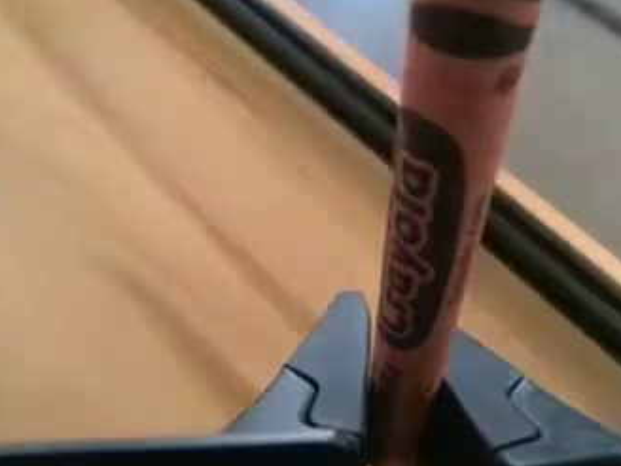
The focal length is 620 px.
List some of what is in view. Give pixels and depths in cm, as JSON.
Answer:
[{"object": "red-orange wax crayon", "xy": [451, 161], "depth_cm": 5.2}]

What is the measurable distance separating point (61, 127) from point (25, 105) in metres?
0.029

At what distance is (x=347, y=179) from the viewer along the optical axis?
1.049 feet

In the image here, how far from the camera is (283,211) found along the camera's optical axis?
310mm

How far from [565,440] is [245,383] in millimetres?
216

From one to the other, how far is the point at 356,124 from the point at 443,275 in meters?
0.277

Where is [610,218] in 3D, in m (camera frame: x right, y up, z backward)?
(0.670, 0.032, -1.332)

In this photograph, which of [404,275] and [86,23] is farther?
[86,23]

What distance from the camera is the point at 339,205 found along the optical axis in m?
0.312

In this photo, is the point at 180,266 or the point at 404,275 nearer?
the point at 404,275

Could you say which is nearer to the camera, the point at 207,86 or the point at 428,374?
the point at 428,374

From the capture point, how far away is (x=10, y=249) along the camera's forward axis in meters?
0.300

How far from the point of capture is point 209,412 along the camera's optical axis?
0.260 meters

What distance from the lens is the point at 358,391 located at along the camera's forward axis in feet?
0.234

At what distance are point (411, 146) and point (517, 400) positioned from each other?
3.4cm

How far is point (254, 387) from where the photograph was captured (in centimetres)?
26.5

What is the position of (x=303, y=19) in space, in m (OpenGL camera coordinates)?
(-0.003, 0.129, -0.367)

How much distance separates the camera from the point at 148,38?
373 mm
